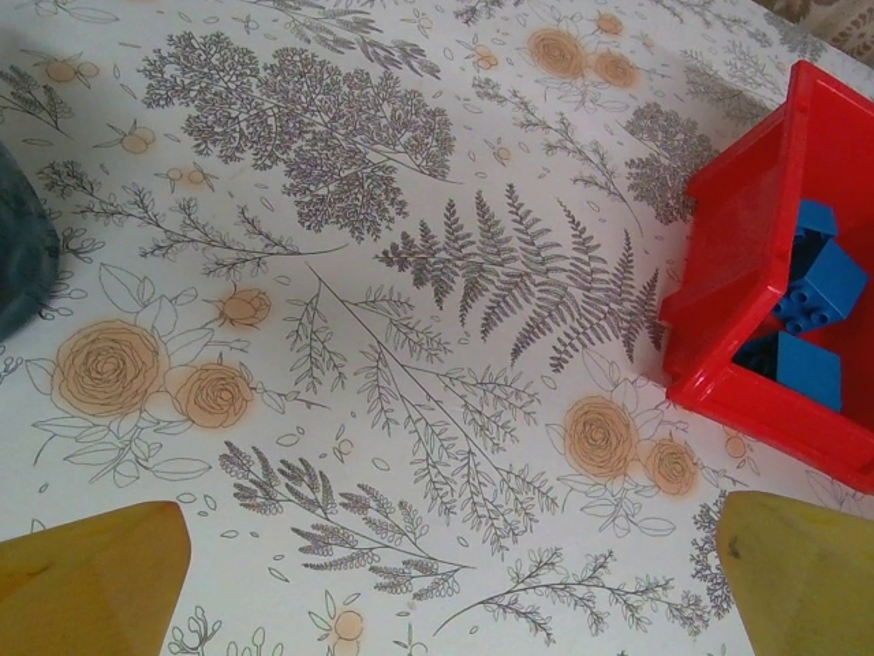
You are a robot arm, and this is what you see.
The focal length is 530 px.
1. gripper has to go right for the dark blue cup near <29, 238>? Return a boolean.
False
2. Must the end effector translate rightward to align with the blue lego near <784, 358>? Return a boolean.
True
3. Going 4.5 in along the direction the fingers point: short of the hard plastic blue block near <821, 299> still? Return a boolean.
True
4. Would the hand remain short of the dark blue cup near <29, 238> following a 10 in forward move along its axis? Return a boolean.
False
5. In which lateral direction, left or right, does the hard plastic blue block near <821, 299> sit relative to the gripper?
Right
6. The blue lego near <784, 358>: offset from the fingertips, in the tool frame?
Right by 6.6 in; down by 2.2 in; forward by 6.3 in
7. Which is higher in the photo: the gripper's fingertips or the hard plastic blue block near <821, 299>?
The hard plastic blue block near <821, 299>
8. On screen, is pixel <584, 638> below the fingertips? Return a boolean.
True
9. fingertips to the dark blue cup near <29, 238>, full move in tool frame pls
Left by 5.7 in; up by 0.8 in; forward by 4.2 in
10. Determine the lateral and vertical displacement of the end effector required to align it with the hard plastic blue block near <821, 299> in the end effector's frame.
Right by 8.0 in; down by 1.5 in
